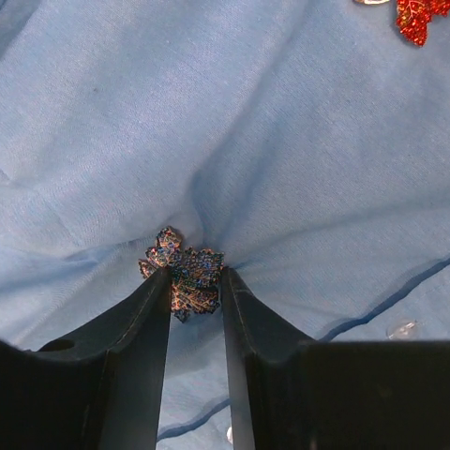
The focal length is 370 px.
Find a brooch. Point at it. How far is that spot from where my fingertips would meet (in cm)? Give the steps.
Where the fingertips would meet: at (195, 275), depth ≈ 14.9 cm
Brooch: at (195, 271), depth ≈ 14.3 cm
Forward = object depth - fingertip depth = 14.3 - 14.9 = -0.6 cm
Right of the fingertips ≈ 0.0 cm
Down from the fingertips ≈ -0.2 cm
Total distance = sqrt(forward^2 + right^2 + down^2) = sqrt((-0.6)^2 + 0.0^2 + (-0.2)^2) = 0.6 cm
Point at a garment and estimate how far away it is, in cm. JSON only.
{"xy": [322, 150], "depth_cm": 12.6}
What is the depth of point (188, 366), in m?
0.16
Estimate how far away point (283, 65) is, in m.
0.12
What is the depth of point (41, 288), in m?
0.16
